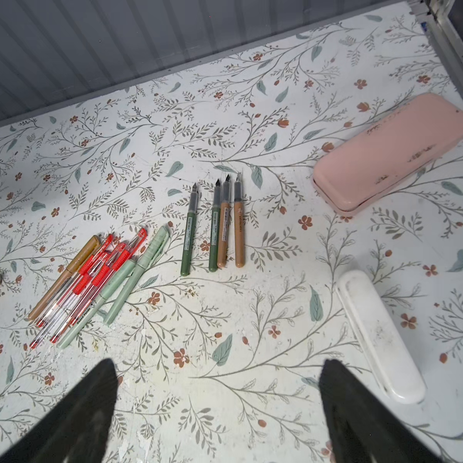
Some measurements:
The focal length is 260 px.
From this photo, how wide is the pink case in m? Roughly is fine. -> I'd estimate 0.07 m.
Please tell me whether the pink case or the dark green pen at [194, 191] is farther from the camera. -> Looks like the dark green pen.
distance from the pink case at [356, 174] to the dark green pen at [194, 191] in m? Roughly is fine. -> Looks like 0.20 m.
